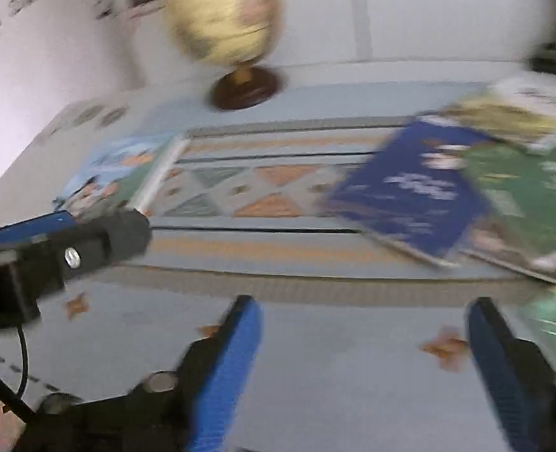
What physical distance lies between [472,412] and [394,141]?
1.108 feet

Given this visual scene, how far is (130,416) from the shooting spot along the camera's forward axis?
73 mm

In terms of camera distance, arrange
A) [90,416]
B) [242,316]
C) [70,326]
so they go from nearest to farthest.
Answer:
1. [90,416]
2. [242,316]
3. [70,326]

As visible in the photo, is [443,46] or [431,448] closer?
[431,448]

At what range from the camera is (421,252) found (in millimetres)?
337

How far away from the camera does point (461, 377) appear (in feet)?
0.85

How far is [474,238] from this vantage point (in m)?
0.33

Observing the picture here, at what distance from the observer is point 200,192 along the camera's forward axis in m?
0.50

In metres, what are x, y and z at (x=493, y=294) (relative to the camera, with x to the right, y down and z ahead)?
(0.183, 0.062, 0.297)

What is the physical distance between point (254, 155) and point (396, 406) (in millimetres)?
370

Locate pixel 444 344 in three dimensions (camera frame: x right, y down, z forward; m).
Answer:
(0.129, 0.097, 0.283)

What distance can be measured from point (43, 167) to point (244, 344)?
2.588 feet

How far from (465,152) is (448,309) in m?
0.21

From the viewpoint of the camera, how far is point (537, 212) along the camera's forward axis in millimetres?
316

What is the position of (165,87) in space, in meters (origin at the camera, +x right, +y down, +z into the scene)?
(-0.258, -0.294, 0.800)

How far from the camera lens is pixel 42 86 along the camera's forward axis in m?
1.62

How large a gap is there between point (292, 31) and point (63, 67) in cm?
165.5

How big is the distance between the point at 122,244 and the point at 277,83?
0.57 meters

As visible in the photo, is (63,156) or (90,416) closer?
(90,416)

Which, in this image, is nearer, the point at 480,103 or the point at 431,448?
the point at 431,448

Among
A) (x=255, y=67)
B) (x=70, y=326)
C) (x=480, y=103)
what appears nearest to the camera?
(x=70, y=326)

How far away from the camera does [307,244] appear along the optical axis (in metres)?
0.40

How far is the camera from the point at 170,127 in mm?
654
